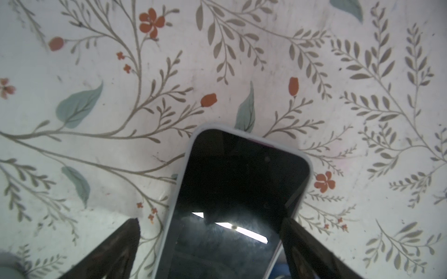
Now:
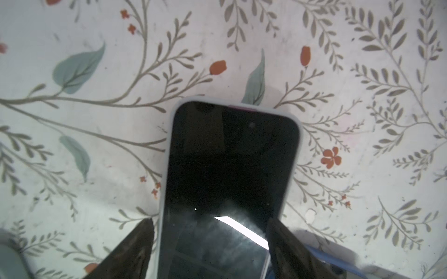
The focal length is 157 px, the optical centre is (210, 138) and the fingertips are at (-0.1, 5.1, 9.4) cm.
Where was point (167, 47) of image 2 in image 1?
[160, 83]
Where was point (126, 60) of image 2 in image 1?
[122, 96]
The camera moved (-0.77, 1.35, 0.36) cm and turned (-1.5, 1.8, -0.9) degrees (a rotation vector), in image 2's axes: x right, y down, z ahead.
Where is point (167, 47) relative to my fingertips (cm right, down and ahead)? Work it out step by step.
In image 1: (160, 83)
Lens distortion: small
With the camera's turn undone = (160, 83) rotated by (1.5, -1.8, 0.9) degrees = (155, 77)
Disparity in y = 77 − 47 = 30 px
Pixels from centre = 77 − 138 = -61 px
Depth = (focal length × move down − pixels from centre × move ahead) ÷ disparity = (157 × 1.35 − (-61) × 0.36) ÷ 30 = (211.95 − (-21.96)) ÷ 30 = 233.91 ÷ 30 = 7.8 cm
Right of the camera ≈ -2.1 cm
Down from the camera ≈ -4.3 cm
Offset = (right, down, depth) − fingertips = (-2.1, -4.3, 7.8) − (-0.1, 5.1, 9.4) = (-2.0, -9.4, -1.6) cm
Between the fingers? no
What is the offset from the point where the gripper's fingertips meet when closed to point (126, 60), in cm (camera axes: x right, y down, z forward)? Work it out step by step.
In image 1: (122, 96)
Lens distortion: small
With the camera's turn undone = (122, 96) rotated by (1.5, -1.8, 0.9) degrees = (115, 89)
Disparity in y = 89 − 60 = 29 px
Pixels from centre = 89 − 138 = -49 px
Depth = (focal length × move down − pixels from centre × move ahead) ÷ disparity = (157 × 1.35 − (-49) × 0.36) ÷ 29 = (211.95 − (-17.64)) ÷ 29 = 229.59 ÷ 29 = 7.9 cm
Right of the camera ≈ -4.2 cm
Down from the camera ≈ -3.7 cm
Offset = (right, down, depth) − fingertips = (-4.2, -3.7, 7.9) − (-0.1, 5.1, 9.4) = (-4.1, -8.8, -1.5) cm
Between the fingers? no
